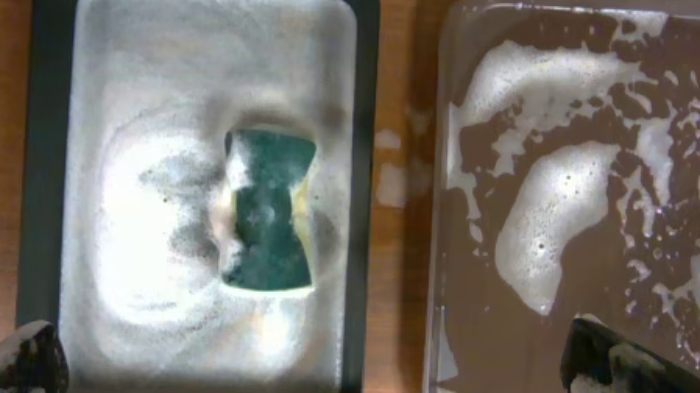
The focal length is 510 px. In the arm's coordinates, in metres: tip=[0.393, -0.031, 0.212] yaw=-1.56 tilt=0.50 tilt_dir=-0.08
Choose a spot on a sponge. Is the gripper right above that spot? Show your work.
Sponge: at (270, 264)
Going straight down, the gripper lands at: (299, 244)
Gap right in the image ≈ -0.016 m
Gap up in the image ≈ -0.011 m
Image right, in the arm's axes = (cos(yaw), sin(yaw)) = (cos(-1.56), sin(-1.56)) = (0.011, -1.000)
Image up, in the arm's axes = (-sin(yaw), cos(yaw)) = (1.000, 0.011)
Move = gap right * image right + gap up * image up = -0.016 * (0.011, -1.000) + (-0.011) * (1.000, 0.011) = (-0.011, 0.016) m
New position = tip + move = (0.393, -0.031) + (-0.011, 0.016) = (0.382, -0.015) m
Length of the move = sqrt((-0.011)^2 + 0.016^2) = 0.019 m
Lined up (within 0.02 m)? 0.019 < 0.02, so yes
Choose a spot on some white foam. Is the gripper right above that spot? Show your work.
White foam: at (560, 203)
Going straight down, the gripper lands at: (299, 244)
Gap right in the image ≈ 0.167 m
Gap up in the image ≈ 0.022 m
Image right, in the arm's axes = (cos(yaw), sin(yaw)) = (cos(-1.56), sin(-1.56)) = (0.011, -1.000)
Image up, in the arm's axes = (-sin(yaw), cos(yaw)) = (1.000, 0.011)
Move = gap right * image right + gap up * image up = 0.167 * (0.011, -1.000) + 0.022 * (1.000, 0.011) = (0.024, -0.167) m
New position = tip + move = (0.393, -0.031) + (0.024, -0.167) = (0.417, -0.198) m
Length of the move = sqrt(0.024^2 + (-0.167)^2) = 0.169 m
Lined up (within 0.02 m)? 0.169 >= 0.02, so no
